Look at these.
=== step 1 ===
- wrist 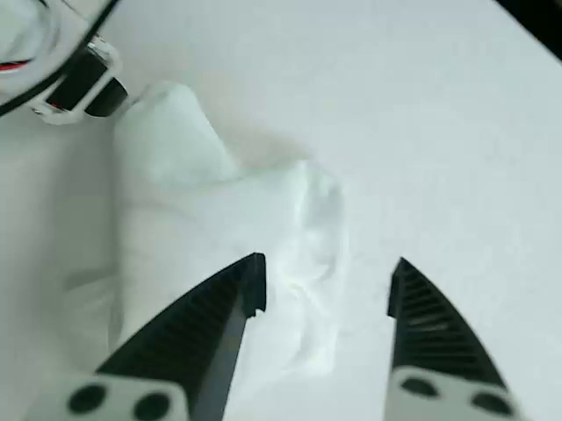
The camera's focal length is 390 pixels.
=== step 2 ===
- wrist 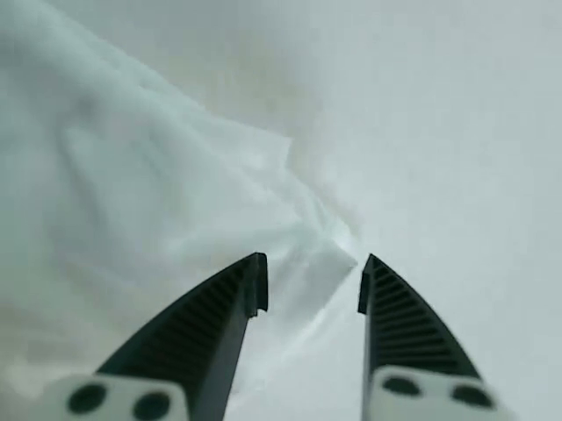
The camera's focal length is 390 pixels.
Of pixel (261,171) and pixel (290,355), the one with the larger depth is pixel (290,355).
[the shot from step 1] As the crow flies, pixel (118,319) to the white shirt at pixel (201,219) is 8.4 cm.
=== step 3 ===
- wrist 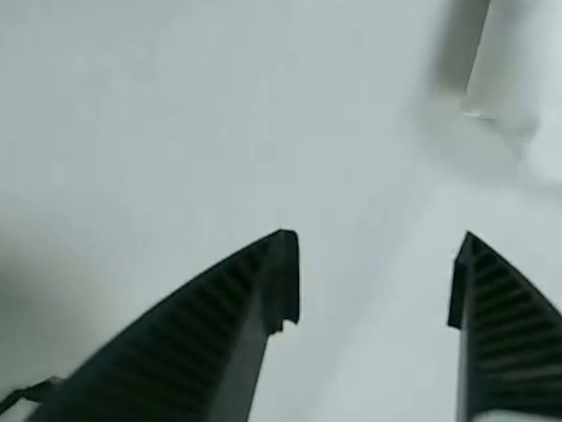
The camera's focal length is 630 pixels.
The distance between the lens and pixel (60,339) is 26.0 cm.
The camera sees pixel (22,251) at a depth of 25.0 cm.
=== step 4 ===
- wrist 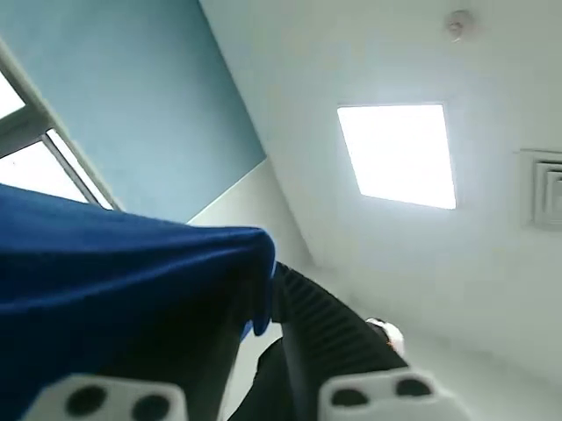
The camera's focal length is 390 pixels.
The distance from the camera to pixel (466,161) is 208.9 cm.
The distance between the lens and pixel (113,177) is 232.9 cm.
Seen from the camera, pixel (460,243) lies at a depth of 248.1 cm.
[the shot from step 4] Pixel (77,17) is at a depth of 199.1 cm.
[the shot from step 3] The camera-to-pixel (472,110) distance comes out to 21.9 cm.
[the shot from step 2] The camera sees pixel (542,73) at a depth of 15.2 cm.
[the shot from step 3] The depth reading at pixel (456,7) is 22.6 cm.
